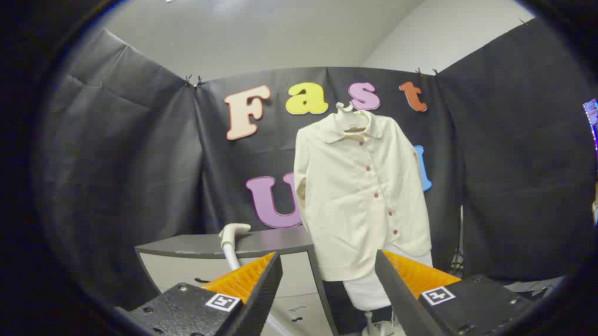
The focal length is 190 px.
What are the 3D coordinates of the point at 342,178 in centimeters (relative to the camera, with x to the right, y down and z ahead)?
(13.1, 3.8, 56.9)

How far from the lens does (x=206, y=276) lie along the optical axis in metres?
0.343

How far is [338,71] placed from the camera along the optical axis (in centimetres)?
103.6

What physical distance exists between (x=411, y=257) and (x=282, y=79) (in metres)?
1.155

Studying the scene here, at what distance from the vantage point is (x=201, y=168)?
89.2cm

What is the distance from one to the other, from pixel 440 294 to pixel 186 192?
97.2 centimetres

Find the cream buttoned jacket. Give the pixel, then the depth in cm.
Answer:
[360,187], 56.2 cm

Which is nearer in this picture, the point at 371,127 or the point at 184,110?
the point at 371,127

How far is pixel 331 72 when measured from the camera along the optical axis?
1032 mm

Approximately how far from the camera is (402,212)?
1.785ft

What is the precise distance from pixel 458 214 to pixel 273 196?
3.700ft

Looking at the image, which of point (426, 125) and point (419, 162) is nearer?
point (419, 162)

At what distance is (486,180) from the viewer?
70.4 cm

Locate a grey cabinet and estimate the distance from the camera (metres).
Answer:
(195,259), 0.350 metres

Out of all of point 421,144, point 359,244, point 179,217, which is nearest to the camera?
point 359,244

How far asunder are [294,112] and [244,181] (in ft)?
1.551

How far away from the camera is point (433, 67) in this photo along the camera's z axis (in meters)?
1.032

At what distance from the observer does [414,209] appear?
53.3cm

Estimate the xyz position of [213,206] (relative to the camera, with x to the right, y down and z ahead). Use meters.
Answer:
(-0.423, 0.207, 0.868)
